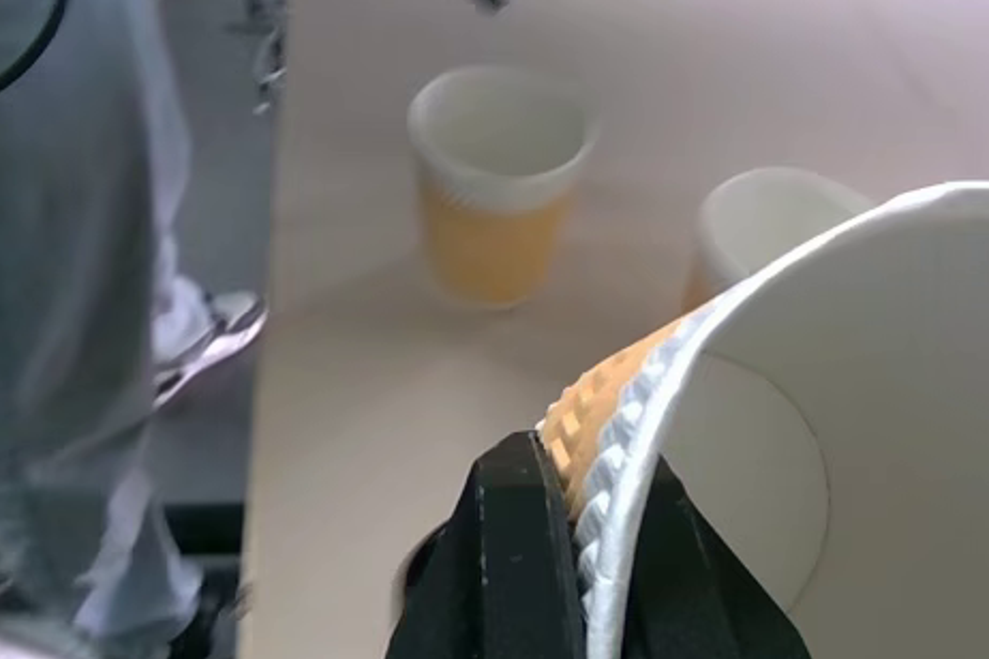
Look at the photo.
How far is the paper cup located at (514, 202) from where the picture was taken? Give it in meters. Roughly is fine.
0.34
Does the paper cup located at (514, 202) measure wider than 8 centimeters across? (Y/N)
N.
